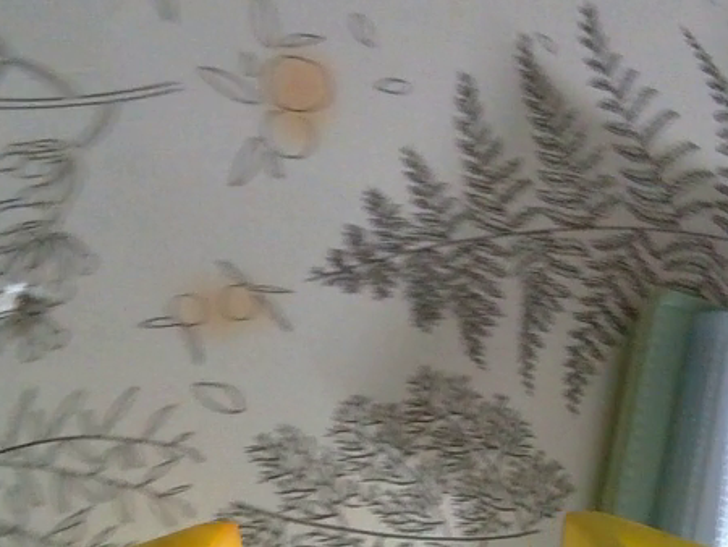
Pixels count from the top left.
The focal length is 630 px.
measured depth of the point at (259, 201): 12.0 cm
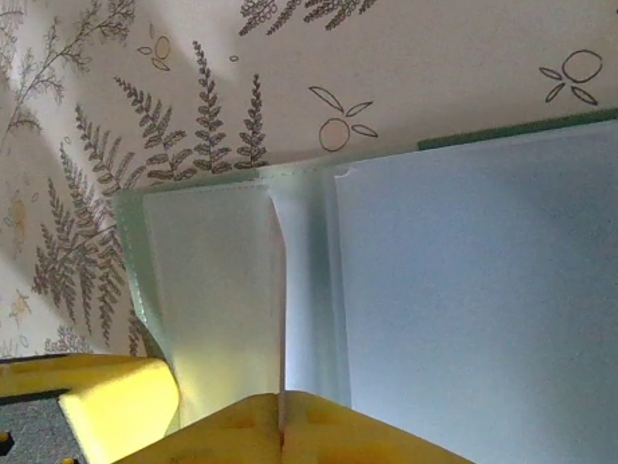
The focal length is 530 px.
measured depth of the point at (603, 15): 8.9 cm
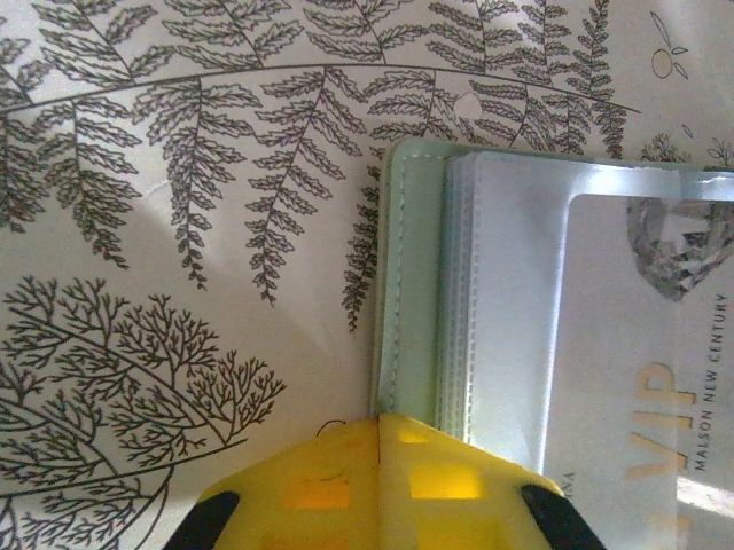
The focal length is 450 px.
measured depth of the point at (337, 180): 8.7 cm
